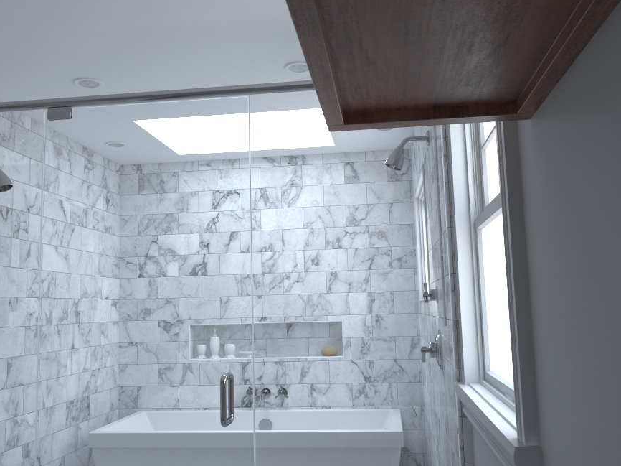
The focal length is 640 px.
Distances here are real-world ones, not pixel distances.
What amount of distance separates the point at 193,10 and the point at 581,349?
2052 millimetres

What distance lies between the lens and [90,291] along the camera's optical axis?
6303mm

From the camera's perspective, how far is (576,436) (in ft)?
3.06

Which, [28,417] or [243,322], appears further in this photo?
[243,322]

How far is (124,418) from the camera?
5.72m

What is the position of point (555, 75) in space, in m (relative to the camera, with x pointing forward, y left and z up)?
(0.91, -0.35, 0.22)

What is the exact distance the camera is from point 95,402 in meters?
5.82

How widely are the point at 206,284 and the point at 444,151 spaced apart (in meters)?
4.72

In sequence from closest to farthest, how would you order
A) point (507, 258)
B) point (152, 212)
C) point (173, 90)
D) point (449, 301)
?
point (507, 258) < point (173, 90) < point (449, 301) < point (152, 212)

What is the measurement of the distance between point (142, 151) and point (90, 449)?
10.8 feet

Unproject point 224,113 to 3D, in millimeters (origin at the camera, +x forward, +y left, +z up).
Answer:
(6845, 933, 1285)

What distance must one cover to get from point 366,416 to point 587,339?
5.44 m

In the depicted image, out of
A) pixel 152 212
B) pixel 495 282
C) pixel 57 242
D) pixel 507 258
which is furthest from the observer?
pixel 152 212

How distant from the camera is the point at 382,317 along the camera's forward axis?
21.8 feet

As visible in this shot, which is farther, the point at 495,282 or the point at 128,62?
the point at 495,282

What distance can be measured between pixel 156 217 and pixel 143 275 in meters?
0.73

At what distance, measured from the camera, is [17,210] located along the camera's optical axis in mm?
6110

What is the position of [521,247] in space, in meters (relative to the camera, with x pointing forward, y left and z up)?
(1.21, -0.40, -0.03)

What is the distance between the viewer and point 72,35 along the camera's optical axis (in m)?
2.64

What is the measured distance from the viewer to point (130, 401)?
6.10m

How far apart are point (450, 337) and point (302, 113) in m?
3.80

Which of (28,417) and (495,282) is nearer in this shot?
(495,282)

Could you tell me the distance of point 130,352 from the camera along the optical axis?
6335 millimetres
